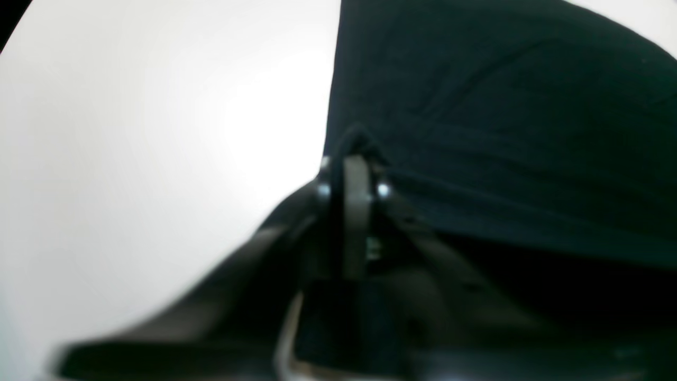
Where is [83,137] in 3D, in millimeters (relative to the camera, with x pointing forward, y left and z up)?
(193, 177, 38)

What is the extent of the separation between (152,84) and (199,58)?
39mm

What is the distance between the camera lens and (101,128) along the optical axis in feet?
0.64

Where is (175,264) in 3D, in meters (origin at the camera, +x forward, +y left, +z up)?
(0.182, 0.107, -0.045)

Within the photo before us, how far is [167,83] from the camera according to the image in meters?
0.21

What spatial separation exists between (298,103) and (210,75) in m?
0.07

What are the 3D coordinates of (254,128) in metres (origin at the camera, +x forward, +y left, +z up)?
(0.210, 0.066, 0.048)

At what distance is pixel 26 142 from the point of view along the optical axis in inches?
7.46

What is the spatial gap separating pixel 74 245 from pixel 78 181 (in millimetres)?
42

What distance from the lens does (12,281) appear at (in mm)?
171

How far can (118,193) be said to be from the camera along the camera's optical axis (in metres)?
0.19

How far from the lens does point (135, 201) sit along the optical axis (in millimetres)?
186

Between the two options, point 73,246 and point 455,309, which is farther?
point 73,246

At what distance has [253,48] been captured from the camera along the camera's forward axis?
222 millimetres

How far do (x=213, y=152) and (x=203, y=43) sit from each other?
0.09 metres

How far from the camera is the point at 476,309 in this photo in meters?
0.06

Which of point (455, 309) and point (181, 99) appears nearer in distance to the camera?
point (455, 309)

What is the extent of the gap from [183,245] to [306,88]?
141 mm

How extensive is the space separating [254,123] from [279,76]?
1.67 inches

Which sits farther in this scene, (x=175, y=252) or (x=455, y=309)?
(x=175, y=252)

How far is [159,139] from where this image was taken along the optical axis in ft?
0.65
